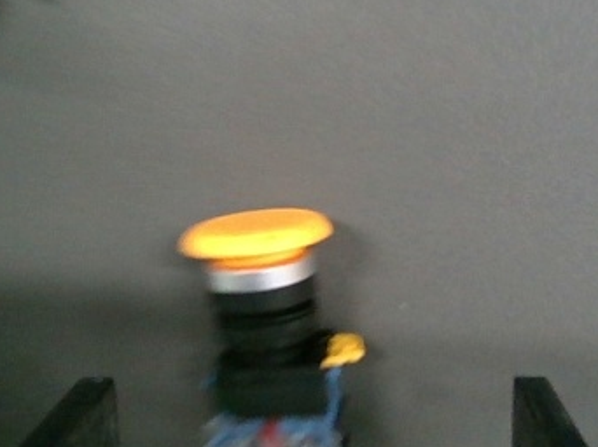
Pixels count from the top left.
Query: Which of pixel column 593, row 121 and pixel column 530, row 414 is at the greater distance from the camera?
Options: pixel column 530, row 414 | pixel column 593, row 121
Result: pixel column 593, row 121
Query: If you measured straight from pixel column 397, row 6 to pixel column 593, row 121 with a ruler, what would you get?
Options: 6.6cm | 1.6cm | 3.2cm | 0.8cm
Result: 6.6cm
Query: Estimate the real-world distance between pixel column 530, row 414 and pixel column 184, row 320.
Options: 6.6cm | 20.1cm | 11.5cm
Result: 11.5cm
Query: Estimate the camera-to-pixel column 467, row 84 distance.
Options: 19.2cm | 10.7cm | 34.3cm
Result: 19.2cm
